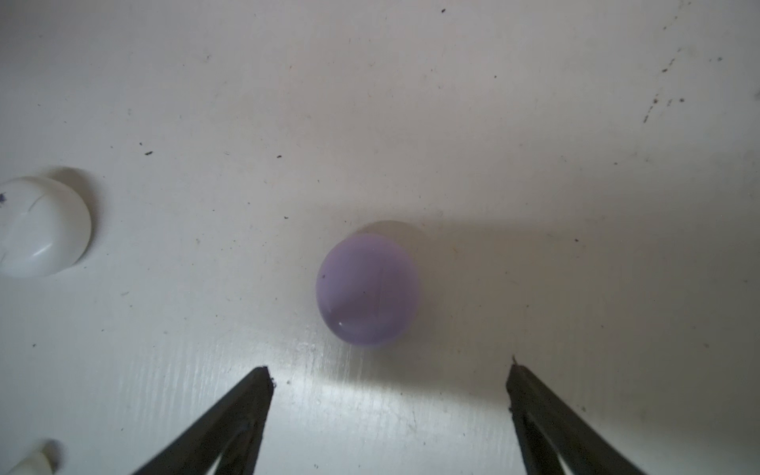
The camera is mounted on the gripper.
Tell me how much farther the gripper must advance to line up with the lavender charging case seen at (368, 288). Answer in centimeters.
5 cm
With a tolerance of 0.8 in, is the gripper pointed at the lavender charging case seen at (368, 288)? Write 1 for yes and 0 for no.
1
